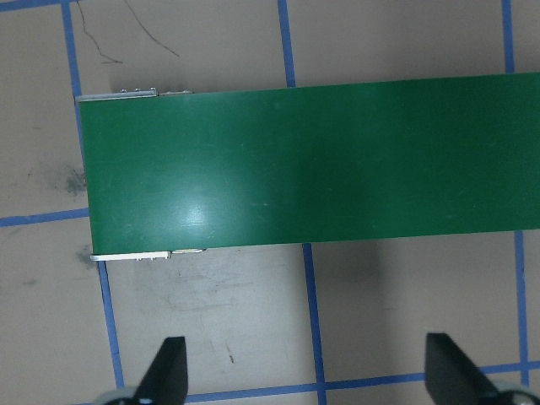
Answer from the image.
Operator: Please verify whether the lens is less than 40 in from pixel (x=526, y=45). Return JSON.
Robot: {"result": true}
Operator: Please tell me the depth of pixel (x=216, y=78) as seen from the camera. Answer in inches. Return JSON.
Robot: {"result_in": 17.3}
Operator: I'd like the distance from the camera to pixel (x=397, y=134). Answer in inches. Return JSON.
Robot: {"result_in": 15.0}
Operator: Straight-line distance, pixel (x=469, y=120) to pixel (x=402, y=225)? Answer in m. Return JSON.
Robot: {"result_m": 0.122}
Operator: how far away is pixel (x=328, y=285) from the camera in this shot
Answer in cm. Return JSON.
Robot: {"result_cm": 45.6}
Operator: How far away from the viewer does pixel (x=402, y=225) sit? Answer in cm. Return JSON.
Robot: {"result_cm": 38.3}
